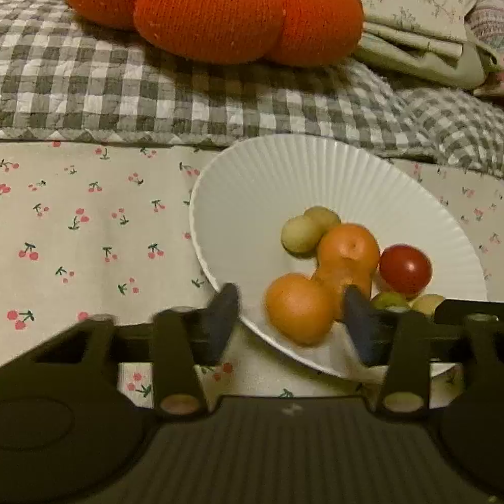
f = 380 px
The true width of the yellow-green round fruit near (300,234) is 2.5 centimeters.
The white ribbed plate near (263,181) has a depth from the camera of 27.5 centimeters.
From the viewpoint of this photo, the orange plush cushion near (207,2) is 26.4 centimeters away.
